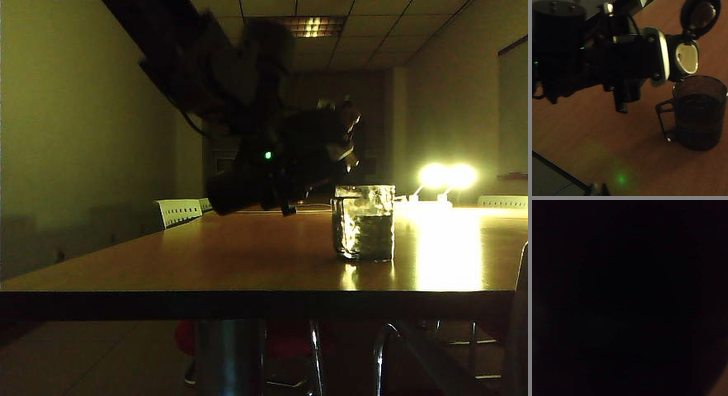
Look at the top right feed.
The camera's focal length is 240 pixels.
Would a 20 cm advance of the TCP along its approach vector fall short of the black thermos cup at [686, 58]?
(1) No
(2) Yes
2
Need the left-right offset of the black thermos cup at [686, 58] wrt the fingertips.
(1) left by 10.1 cm
(2) right by 10.1 cm
2
